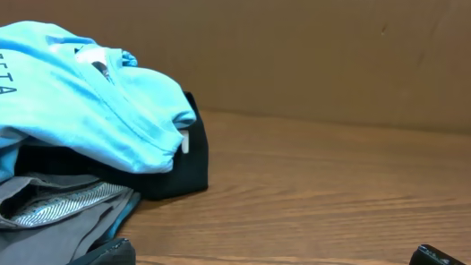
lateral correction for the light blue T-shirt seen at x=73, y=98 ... Left.
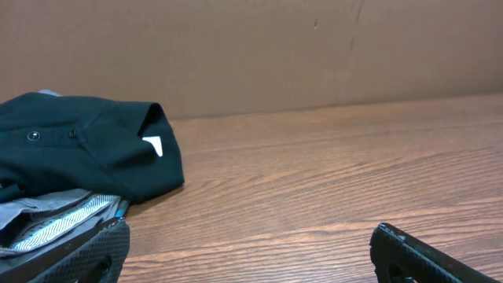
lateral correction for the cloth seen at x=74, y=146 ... Left.
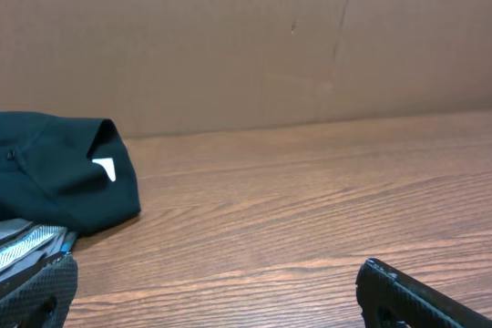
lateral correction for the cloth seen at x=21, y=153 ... Left.
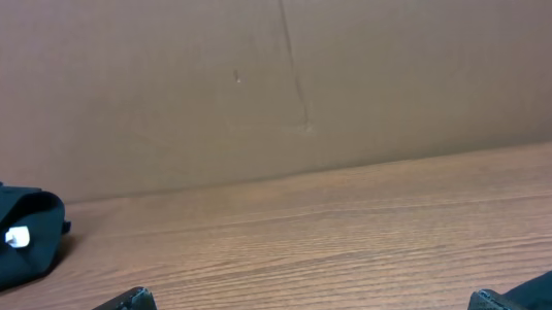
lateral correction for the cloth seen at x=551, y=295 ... Right.
